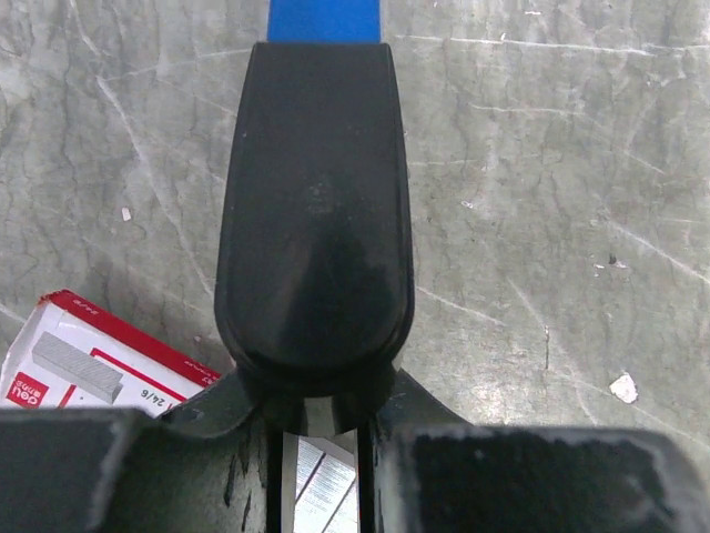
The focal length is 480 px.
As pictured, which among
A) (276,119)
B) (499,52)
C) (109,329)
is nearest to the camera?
(276,119)

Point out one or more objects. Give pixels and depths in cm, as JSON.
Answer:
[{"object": "black cap", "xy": [314, 222], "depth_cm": 6.8}, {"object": "box", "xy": [92, 366], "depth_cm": 14.0}]

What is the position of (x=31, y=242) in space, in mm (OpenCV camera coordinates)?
(-109, -8, 160)

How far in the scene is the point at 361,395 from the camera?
2.79 inches

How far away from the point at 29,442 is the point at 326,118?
5.8 centimetres

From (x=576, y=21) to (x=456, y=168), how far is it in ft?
0.215

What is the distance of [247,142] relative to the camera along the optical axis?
0.072 metres

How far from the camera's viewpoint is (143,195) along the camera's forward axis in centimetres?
16.1

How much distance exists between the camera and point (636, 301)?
16.6 cm

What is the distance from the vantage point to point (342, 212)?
0.069 meters

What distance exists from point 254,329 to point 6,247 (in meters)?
0.142

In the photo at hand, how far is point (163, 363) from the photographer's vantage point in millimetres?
144

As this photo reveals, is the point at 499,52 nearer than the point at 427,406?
No

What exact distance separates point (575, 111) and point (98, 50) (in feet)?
0.537

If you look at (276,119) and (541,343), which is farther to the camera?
(541,343)

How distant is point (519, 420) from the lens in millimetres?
166

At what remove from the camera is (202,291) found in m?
0.162

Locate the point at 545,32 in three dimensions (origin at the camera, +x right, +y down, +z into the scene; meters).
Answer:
(0.065, -0.080, 0.164)
